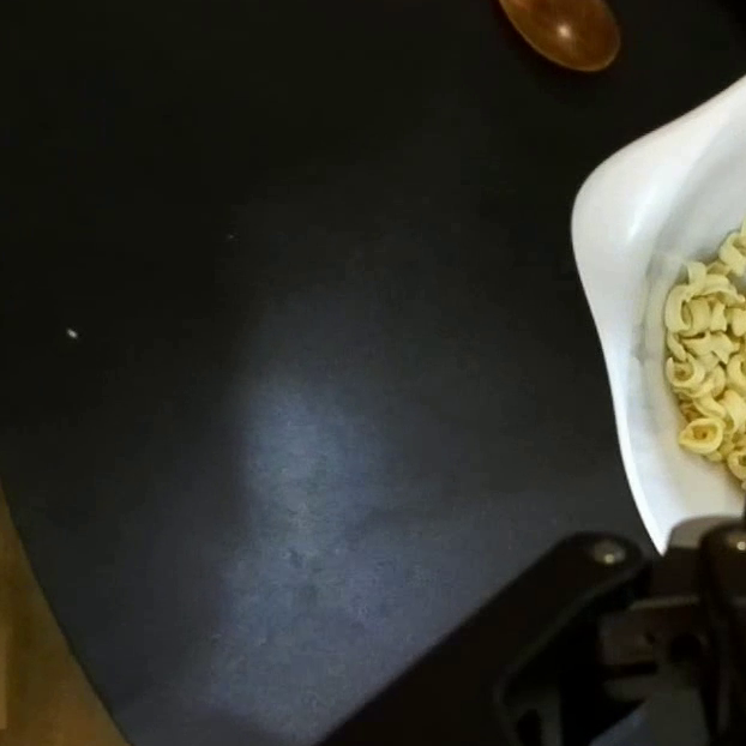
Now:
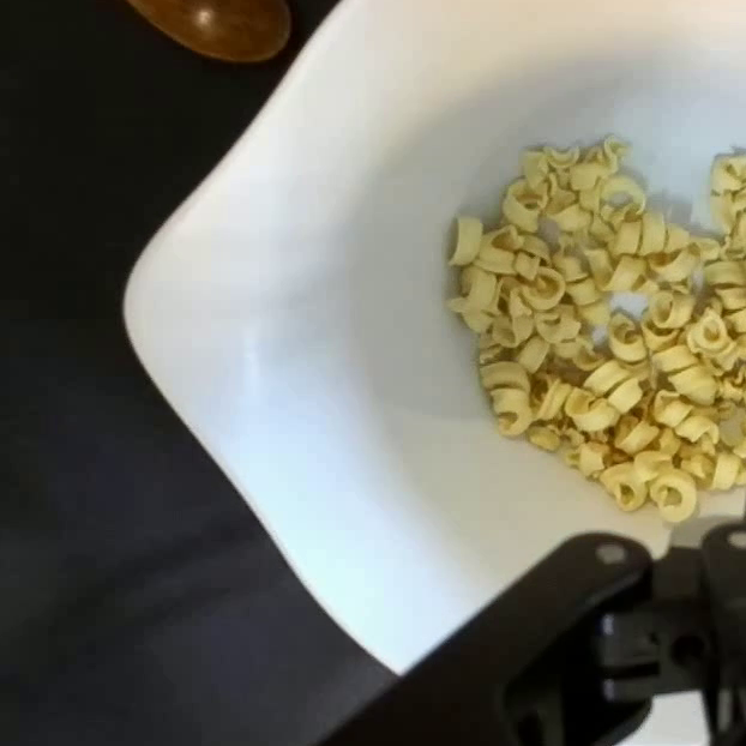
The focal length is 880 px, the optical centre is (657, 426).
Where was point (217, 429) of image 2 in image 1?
[592, 335]
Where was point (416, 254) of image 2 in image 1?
[677, 261]
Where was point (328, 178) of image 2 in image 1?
[709, 168]
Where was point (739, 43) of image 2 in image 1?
out of view
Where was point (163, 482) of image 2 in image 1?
[366, 417]
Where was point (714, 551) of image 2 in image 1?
on the gripper
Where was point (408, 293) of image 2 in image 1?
[663, 290]
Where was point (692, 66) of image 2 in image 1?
out of view
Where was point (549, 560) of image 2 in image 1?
on the gripper
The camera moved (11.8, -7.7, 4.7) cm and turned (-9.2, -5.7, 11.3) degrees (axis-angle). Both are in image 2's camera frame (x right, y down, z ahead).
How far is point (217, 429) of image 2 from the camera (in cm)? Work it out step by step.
In image 1: (592, 335)
Lens distortion: small
Corrected for the turn = (592, 335) rotated by (9.2, 5.7, -11.3) degrees = (648, 196)
Disparity in x = 648 - 217 = 431 px
Pixels from centre = 648 - 657 = -9 px
Depth = (focal length * move right - pixels from centre * move ahead) / disparity = (880 * 11.8 - (-9) * 4.7) / 431 = (10384 - (-42.3)) / 431 = 10426.3 / 431 = 24.2 cm
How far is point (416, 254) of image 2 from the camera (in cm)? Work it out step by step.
In image 1: (677, 261)
Lens distortion: small
Corrected for the turn = (677, 261) rotated by (9.2, 5.7, -11.3) degrees = (719, 99)
Disparity in x = 719 - 416 = 303 px
Pixels from centre = 719 - 657 = 62 px
Depth = (focal length * move right - pixels from centre * move ahead) / disparity = (880 * 11.8 - 62 * 4.7) / 303 = (10384 - 291.4) / 303 = 10092.6 / 303 = 33.3 cm
